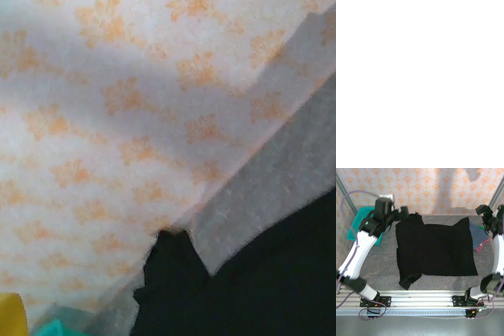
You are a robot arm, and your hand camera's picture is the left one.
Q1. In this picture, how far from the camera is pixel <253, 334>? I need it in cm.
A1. It's 47.8 cm away.

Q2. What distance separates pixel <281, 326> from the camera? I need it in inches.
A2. It's about 17.6 in away.

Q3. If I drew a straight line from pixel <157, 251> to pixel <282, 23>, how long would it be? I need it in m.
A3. Close to 0.441 m.

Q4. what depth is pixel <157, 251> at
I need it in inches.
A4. Depth: 28.0 in.

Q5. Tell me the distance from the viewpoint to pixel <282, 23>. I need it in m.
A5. Its depth is about 0.443 m.

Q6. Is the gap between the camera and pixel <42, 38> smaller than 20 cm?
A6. no

